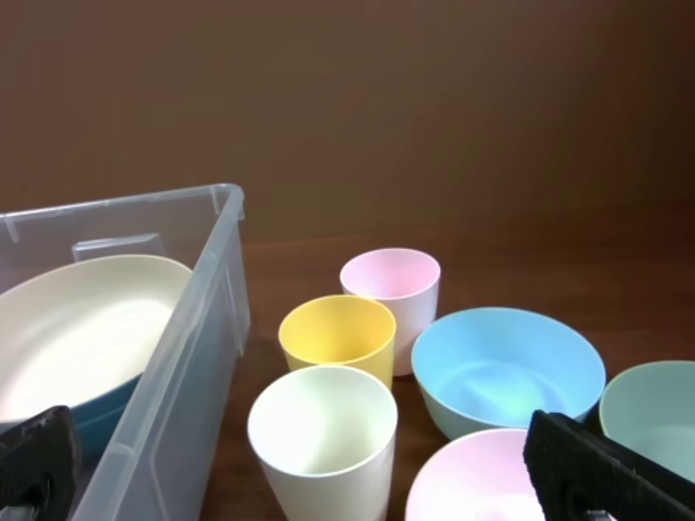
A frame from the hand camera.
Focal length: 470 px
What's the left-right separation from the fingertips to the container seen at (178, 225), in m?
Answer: 0.134 m left
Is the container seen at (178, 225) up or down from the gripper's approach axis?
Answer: Down
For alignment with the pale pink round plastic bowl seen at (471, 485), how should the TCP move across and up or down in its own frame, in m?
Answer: 0.086 m right, then 0.150 m down
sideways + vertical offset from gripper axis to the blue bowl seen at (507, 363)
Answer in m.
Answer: 0.148 m right, then 0.153 m down
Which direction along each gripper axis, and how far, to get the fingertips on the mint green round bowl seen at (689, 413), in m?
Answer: 0.232 m right, then 0.136 m down, then 0.153 m forward
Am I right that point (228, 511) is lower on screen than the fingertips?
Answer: Yep
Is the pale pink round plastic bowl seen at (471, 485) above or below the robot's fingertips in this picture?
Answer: Below
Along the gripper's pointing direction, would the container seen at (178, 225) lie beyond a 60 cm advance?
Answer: Nope
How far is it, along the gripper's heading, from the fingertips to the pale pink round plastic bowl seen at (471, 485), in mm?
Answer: 111 mm
